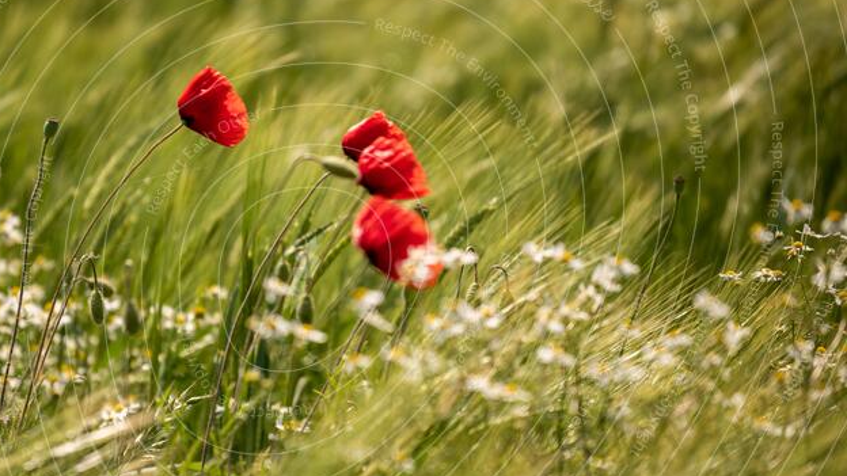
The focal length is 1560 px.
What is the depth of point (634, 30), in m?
1.30
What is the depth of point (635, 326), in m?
0.99
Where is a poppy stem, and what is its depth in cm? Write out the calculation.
Location: (69, 266)
Opposite edges: (18, 426), (181, 122)
Size in the image = sqrt((181 - 18)^2 + (426 - 122)^2) = 345 px
Real size ≈ 22.0 cm
Depth = focal length * real size / size in the image = 1560 * 22.0 / 345 = 99.5 cm
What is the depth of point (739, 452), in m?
0.95
